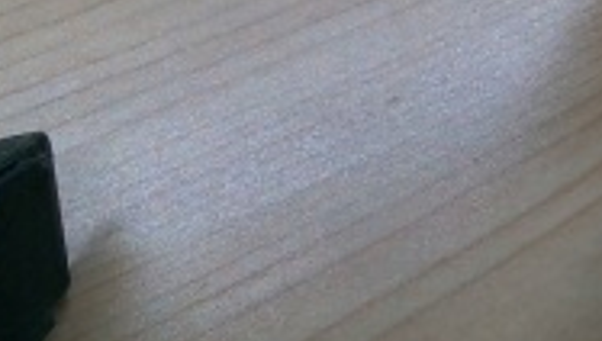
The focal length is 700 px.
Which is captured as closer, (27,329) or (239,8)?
(27,329)

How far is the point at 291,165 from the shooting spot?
0.105 metres

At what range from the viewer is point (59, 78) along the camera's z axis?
0.112 m

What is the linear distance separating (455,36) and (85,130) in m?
0.060

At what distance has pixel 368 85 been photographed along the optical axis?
0.109 m

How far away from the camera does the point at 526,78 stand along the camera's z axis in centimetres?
10.9

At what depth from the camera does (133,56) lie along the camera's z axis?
4.44 inches

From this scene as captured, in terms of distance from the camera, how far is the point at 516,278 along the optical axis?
97 mm

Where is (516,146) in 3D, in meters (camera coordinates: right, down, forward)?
(0.033, -0.004, 0.104)

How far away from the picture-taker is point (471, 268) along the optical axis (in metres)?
0.098

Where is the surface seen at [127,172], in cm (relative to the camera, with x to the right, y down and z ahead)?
(-2.6, 0.0, 10.5)

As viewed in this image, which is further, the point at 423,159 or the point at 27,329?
the point at 423,159

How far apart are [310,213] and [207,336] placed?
0.072 ft

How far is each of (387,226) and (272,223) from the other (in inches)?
0.65

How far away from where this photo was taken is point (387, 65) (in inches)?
4.34

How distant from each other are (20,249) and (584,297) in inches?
2.83

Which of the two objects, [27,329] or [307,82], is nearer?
[27,329]

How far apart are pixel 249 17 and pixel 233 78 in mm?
12

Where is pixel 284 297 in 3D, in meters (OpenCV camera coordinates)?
(-0.002, 0.017, 0.097)

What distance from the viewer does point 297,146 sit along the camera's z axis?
106 mm

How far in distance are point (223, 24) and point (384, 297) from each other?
5.1cm
